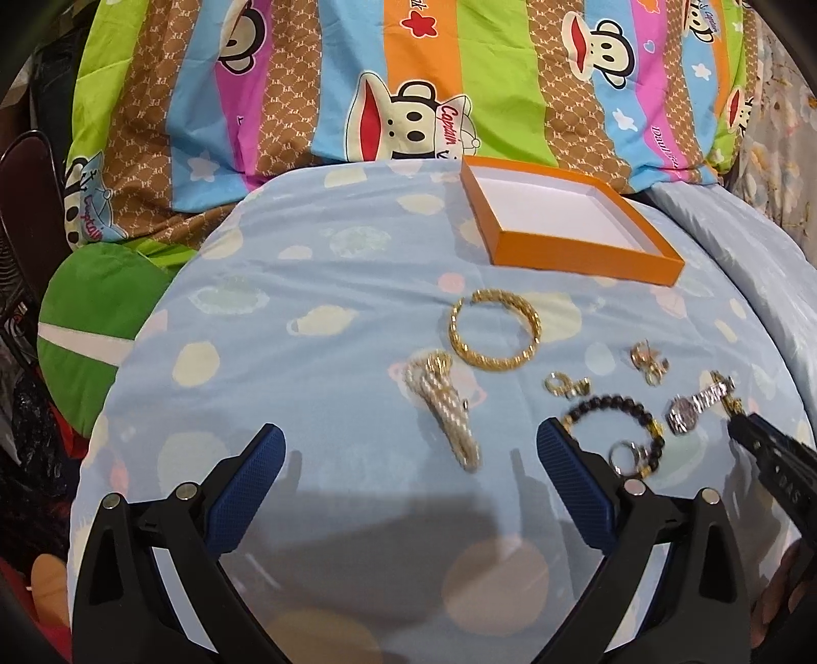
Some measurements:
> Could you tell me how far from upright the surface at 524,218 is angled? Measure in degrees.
89°.
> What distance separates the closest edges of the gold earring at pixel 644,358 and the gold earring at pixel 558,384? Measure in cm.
4.7 cm.
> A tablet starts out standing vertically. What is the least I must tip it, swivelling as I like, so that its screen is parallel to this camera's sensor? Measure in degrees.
49°.
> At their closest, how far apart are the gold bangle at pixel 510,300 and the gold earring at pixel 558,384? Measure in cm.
1.5 cm.
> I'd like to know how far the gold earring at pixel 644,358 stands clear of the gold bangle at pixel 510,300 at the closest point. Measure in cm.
6.9 cm.
